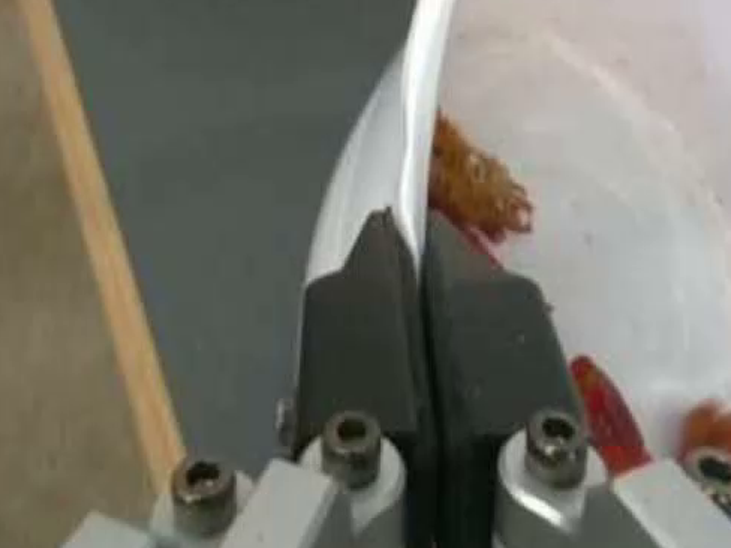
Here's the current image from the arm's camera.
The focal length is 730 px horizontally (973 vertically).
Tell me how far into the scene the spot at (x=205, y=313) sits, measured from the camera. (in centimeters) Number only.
32.4

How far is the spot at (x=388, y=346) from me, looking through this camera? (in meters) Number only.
0.104

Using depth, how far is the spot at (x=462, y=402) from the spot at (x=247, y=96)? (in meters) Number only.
0.291

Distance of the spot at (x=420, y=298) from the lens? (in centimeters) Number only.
11.9

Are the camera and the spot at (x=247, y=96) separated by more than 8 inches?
Yes

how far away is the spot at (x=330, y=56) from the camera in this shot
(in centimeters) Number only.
38.6

